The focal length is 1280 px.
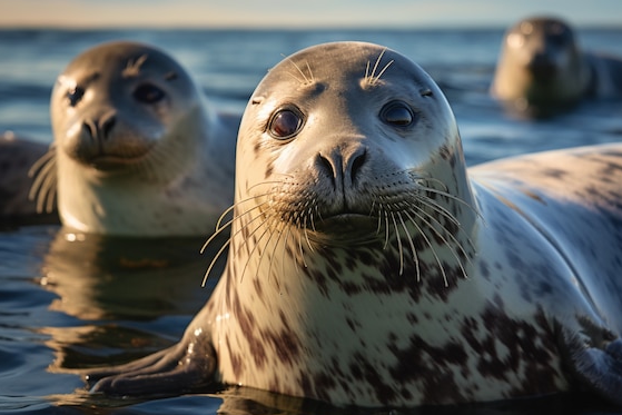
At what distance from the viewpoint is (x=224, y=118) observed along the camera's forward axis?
26.1ft

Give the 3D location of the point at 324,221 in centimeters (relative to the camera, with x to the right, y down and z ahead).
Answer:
(3, 4, 331)

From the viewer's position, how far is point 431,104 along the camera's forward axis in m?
3.77

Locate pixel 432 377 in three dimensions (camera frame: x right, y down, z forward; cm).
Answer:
(36, 51, 380)

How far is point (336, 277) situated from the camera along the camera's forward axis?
3.67 meters

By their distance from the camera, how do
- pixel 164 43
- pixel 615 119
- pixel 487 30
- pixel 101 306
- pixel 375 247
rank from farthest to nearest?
pixel 487 30
pixel 164 43
pixel 615 119
pixel 101 306
pixel 375 247

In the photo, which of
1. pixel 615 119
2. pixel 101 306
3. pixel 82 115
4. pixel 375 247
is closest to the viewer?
pixel 375 247

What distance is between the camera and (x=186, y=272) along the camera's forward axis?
614 centimetres

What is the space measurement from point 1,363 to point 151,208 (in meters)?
2.60

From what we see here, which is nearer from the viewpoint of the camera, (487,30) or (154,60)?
(154,60)

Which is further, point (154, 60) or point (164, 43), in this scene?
point (164, 43)

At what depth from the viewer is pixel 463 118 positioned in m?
13.6

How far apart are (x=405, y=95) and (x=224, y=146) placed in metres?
3.93

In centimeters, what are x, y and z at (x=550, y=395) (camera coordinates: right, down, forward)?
(73, 57, 390)

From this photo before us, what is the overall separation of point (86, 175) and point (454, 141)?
143 inches

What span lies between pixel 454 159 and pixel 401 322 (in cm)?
50

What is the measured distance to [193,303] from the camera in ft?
17.9

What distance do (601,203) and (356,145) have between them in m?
1.78

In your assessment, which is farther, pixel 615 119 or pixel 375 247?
pixel 615 119

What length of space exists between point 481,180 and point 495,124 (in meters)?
8.73

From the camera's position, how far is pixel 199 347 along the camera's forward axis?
4.28 metres

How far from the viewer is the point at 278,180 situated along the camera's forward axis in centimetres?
345

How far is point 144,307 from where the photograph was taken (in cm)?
537
